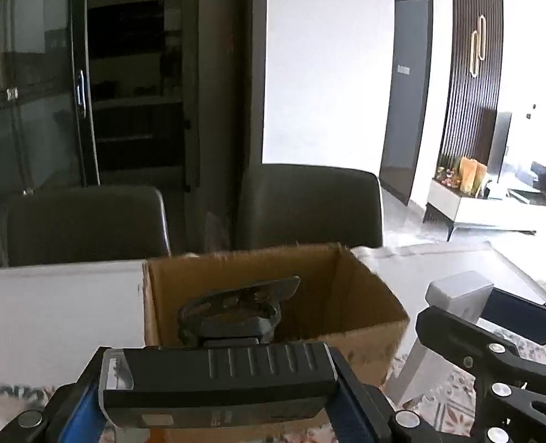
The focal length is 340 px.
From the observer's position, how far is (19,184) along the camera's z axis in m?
1.293

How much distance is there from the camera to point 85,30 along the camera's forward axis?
1088mm

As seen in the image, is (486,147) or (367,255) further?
(486,147)

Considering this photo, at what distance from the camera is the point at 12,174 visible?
1.260 metres

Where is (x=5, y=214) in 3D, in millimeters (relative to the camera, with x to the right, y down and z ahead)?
(-1335, -82, 1328)

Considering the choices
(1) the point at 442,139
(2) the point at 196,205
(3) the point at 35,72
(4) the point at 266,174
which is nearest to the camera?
(4) the point at 266,174

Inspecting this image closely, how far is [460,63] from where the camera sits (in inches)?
89.31

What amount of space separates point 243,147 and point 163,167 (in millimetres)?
1421

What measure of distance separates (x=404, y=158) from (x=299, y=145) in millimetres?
2555

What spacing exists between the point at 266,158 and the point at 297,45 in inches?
20.31

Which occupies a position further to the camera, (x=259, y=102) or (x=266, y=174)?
(x=259, y=102)

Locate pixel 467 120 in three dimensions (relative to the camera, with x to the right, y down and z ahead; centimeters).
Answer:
(171.0, -91.1, 251.2)

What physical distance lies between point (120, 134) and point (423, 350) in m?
2.791

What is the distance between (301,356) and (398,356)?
41.7 centimetres

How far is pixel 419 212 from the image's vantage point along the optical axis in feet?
9.578

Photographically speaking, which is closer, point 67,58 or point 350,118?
point 67,58

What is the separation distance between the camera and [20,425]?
0.173 feet

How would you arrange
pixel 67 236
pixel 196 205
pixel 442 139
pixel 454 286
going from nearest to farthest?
pixel 454 286 < pixel 67 236 < pixel 196 205 < pixel 442 139

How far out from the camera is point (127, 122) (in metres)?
2.447

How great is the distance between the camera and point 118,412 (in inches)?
3.11

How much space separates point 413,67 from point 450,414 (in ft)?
12.268

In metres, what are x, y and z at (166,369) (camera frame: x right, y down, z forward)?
(-0.030, 0.043, 0.089)

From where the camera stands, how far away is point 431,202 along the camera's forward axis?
2695 mm
